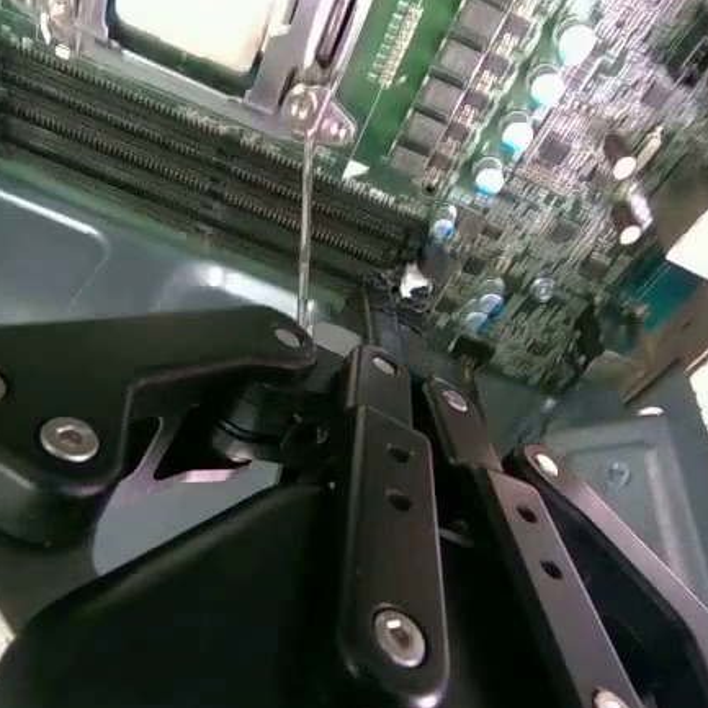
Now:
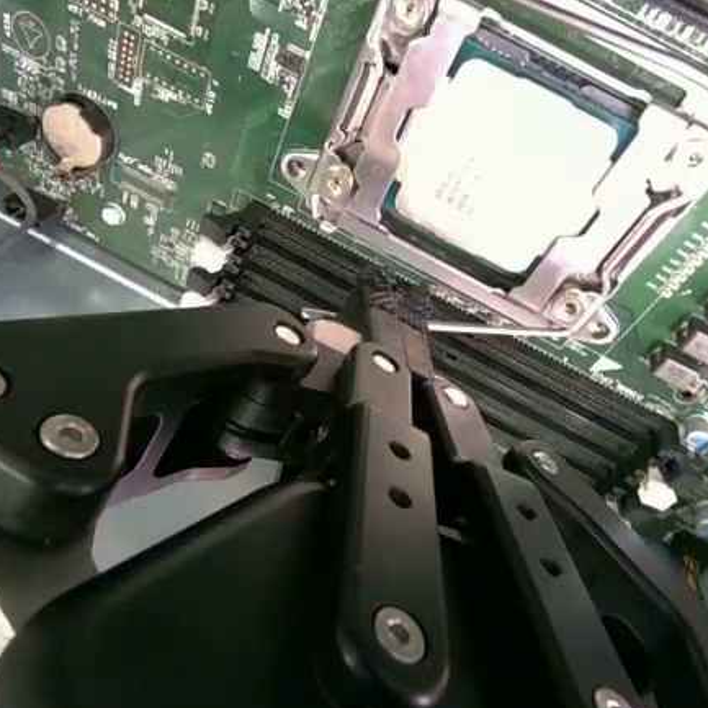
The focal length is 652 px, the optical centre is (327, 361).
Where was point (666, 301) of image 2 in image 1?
[389, 91]
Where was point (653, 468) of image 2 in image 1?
[410, 264]
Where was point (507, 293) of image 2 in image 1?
[242, 99]
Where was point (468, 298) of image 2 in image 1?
[218, 116]
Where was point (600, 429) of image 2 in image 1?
[365, 237]
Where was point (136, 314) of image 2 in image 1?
on the gripper
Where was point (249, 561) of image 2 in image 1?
on the gripper
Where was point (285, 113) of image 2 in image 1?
out of view
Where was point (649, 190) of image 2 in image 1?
out of view
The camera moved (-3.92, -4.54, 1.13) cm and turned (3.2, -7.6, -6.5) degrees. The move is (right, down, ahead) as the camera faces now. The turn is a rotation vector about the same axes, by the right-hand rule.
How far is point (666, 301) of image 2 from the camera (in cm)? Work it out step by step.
Same point in image 1: (389, 91)
Lens distortion: small
Corrected for the turn = (389, 91) rotated by (-3.2, 7.6, 6.5) degrees = (504, 140)
Shift in x = 504 - 666 = -162 px
Pixels from centre = 504 - 327 = 177 px
Depth = (focal length · move right - pixels from centre · move ahead) / shift = (652 · (-3.92) - 177 · 1.13) / (-162) = (-2555.84 - 200.01) / (-162) = -2755.85 / (-162) = 17.0 cm
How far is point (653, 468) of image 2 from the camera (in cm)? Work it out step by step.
Same point in image 1: (410, 264)
Lens distortion: small
Corrected for the turn = (410, 264) rotated by (-3.2, 7.6, 6.5) degrees = (508, 314)
Shift in y = 314 - 468 = -154 px
Pixels from centre = 314 - 361 = -47 px
Depth = (focal length · move down - pixels from centre · move ahead) / shift = (652 · (-4.54) - (-47) · 1.13) / (-154) = (-2960.08 - (-53.11)) / (-154) = -2906.97 / (-154) = 18.9 cm
